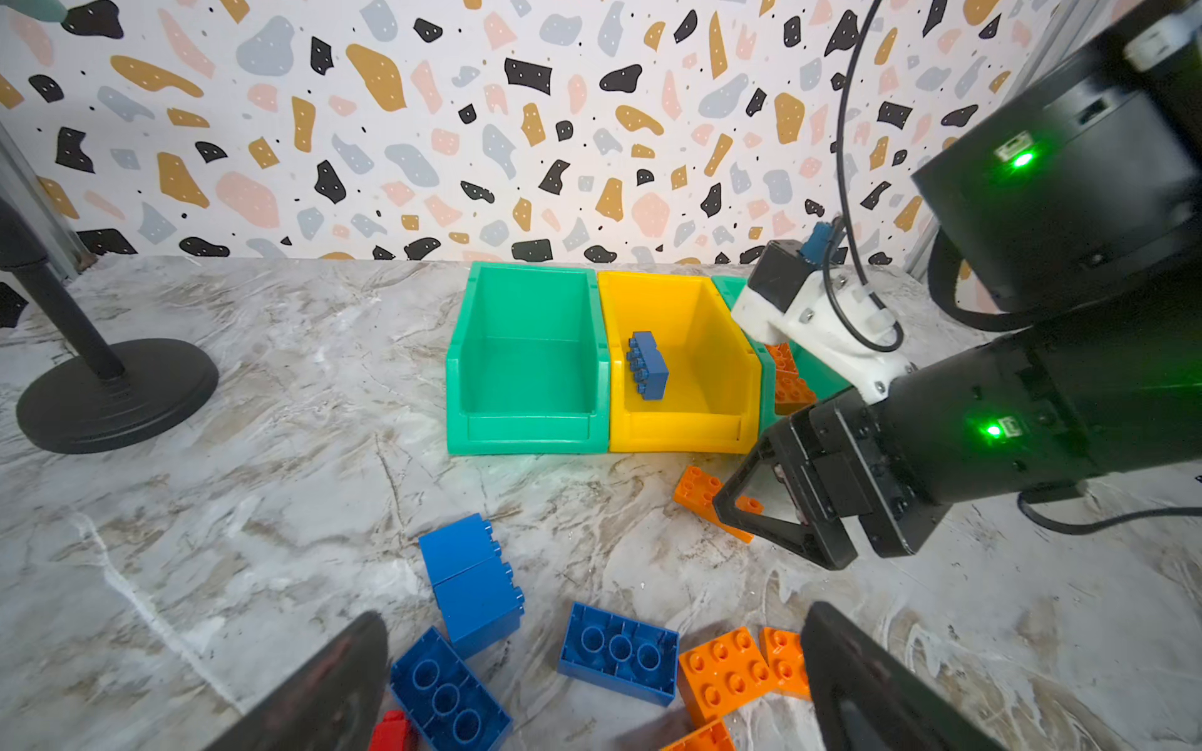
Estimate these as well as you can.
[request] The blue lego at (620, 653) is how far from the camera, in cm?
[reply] That's 23.6 cm.
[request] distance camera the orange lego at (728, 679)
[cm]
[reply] Estimated at 22.6 cm.
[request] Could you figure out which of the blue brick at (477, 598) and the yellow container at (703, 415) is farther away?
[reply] My answer is the yellow container.
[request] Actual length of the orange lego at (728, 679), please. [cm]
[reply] It's 5.1 cm long.
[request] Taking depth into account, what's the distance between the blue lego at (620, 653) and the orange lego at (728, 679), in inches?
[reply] 2.3 in or so.
